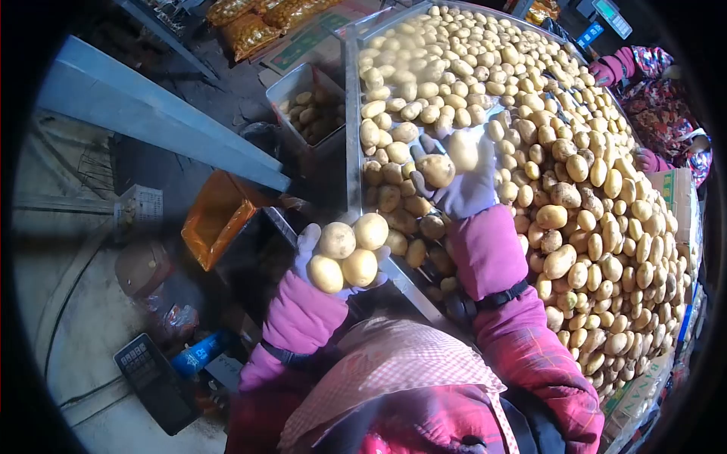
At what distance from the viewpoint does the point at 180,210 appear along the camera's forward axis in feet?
5.802

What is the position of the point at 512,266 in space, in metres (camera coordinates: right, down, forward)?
(0.198, 0.047, 0.271)

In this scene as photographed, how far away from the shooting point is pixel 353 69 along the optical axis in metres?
0.428

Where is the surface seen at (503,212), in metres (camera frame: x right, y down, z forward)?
(0.188, -0.027, 0.284)

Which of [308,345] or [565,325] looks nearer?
[308,345]

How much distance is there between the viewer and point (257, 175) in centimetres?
46.5

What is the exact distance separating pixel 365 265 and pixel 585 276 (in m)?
0.406

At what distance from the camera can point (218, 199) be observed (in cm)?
72.9

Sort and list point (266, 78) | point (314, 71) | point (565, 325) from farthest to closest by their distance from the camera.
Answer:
point (266, 78) > point (314, 71) > point (565, 325)

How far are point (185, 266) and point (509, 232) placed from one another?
2185mm

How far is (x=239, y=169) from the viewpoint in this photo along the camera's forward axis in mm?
386

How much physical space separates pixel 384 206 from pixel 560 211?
33.4cm

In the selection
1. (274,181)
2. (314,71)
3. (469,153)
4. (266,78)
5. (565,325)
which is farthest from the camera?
(266,78)

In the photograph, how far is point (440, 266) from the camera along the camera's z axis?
1.363 ft

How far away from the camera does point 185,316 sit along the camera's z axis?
1.489 meters

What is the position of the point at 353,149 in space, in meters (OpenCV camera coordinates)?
(-0.026, -0.150, 0.407)

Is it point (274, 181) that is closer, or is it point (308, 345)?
point (308, 345)

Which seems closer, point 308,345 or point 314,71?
point 308,345

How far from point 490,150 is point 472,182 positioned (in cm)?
5.4

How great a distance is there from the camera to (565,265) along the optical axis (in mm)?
306

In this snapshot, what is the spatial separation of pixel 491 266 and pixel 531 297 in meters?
0.088

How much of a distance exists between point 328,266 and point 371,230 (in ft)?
0.224

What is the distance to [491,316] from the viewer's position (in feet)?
0.952
